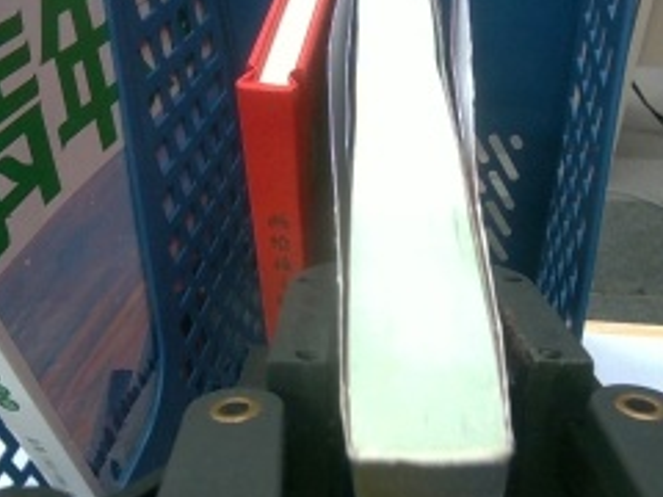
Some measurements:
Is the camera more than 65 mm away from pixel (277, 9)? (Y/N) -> Y
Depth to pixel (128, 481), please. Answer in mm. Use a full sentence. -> From the lens, pixel (128, 481) is about 236 mm away.
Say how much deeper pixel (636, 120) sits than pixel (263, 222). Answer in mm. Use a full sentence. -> From the viewpoint, pixel (636, 120) is farther than pixel (263, 222) by approximately 1716 mm.
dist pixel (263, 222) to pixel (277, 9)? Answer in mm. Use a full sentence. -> Measured point to point, pixel (263, 222) and pixel (277, 9) are 49 mm apart.
